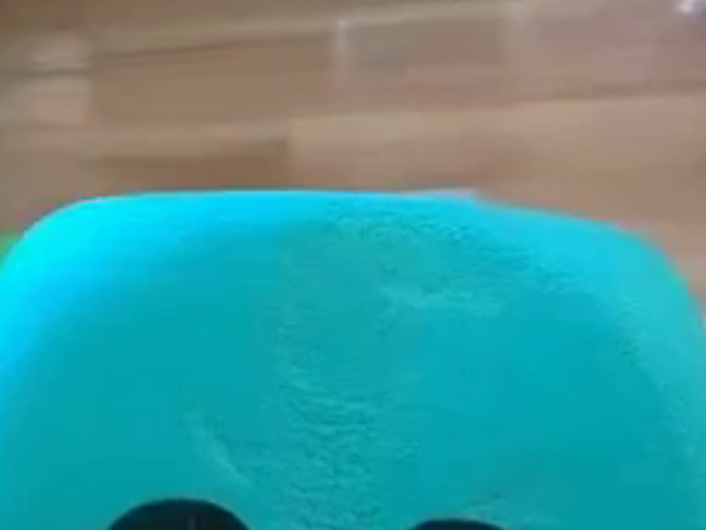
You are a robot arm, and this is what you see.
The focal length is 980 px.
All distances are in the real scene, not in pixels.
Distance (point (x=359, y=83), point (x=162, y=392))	0.199 m
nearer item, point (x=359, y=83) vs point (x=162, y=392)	point (x=162, y=392)
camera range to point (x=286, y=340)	0.094 m
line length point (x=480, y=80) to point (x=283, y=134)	0.056 m
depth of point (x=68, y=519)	0.090 m
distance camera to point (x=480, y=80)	0.283 m
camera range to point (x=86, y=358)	0.092 m
